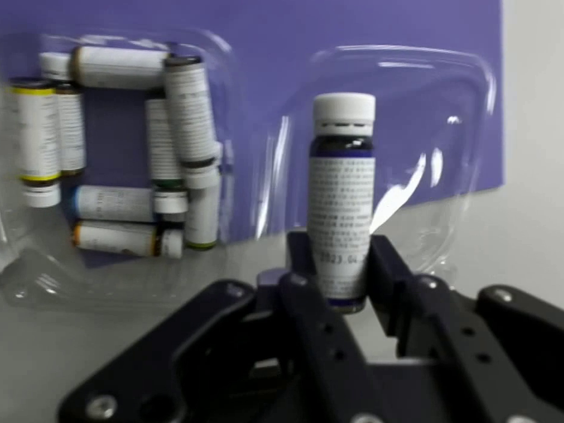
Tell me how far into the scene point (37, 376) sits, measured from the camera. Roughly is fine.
0.38 m
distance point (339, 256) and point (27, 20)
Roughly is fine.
0.25 m
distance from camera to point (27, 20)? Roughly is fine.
0.27 m
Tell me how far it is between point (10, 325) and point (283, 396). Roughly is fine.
0.36 m
